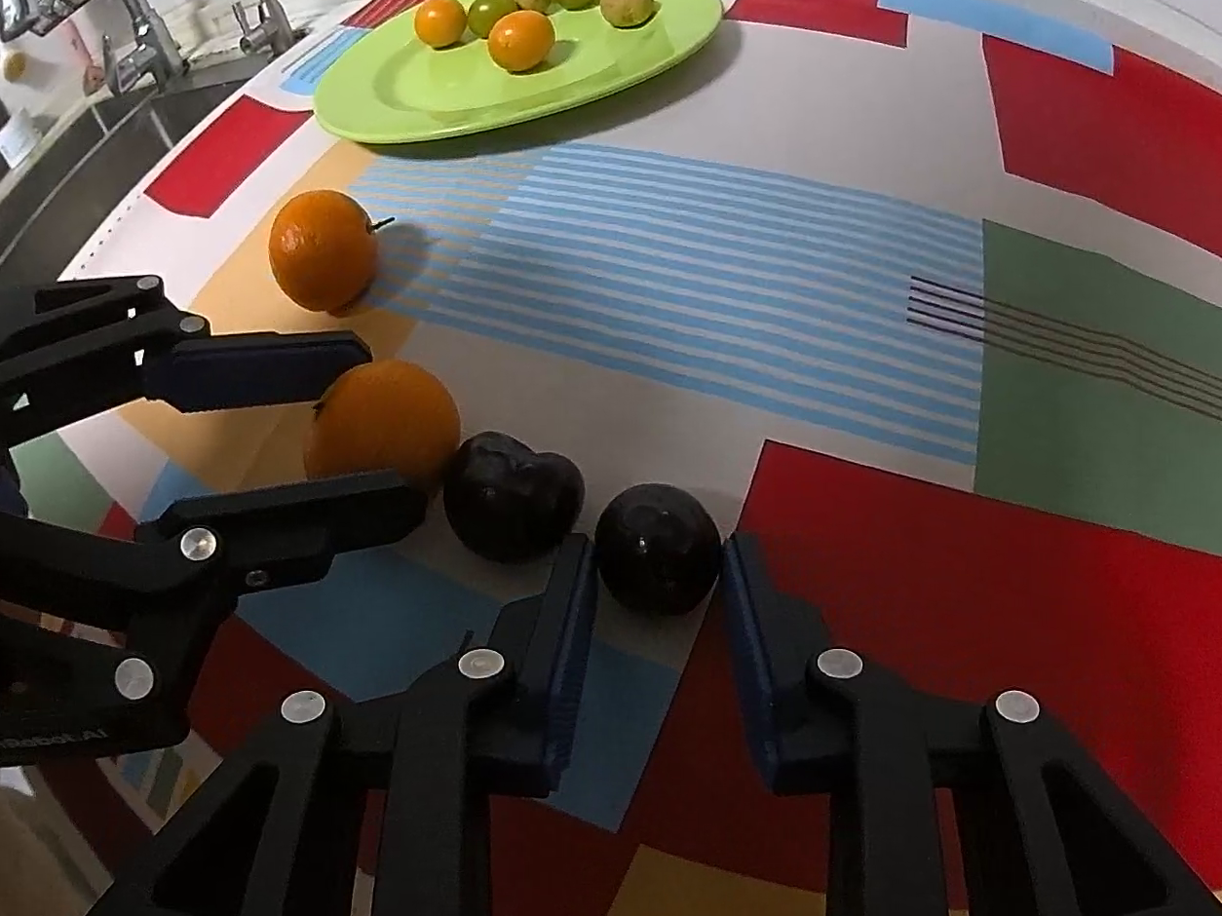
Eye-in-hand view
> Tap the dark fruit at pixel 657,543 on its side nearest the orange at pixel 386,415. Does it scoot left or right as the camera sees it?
right
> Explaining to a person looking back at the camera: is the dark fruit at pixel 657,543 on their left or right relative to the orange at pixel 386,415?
left
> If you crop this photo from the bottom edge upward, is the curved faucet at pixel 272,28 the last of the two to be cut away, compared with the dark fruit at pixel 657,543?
yes
